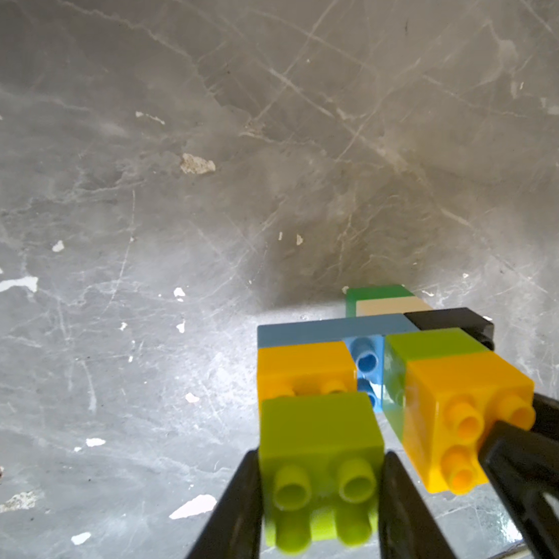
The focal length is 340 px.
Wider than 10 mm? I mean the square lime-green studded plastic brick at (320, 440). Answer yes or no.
Yes.

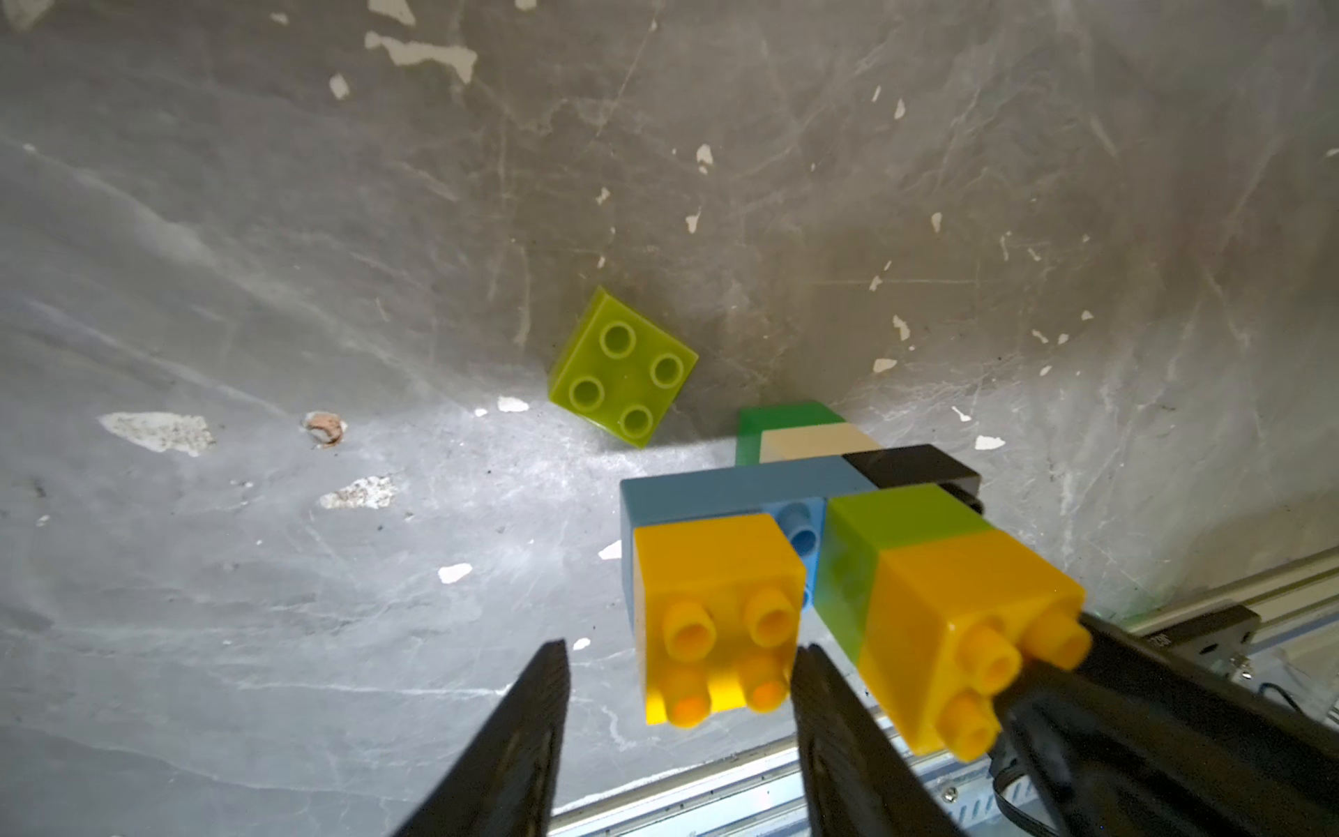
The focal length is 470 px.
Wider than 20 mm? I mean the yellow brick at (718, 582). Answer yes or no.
Yes.

